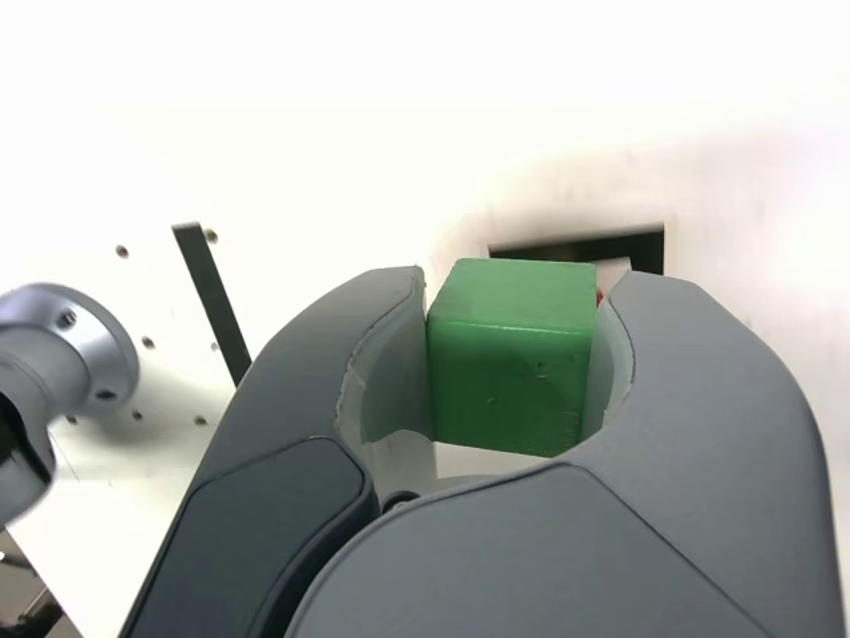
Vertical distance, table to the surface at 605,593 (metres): 0.257
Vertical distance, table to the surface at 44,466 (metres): 0.078
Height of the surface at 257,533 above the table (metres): 0.249
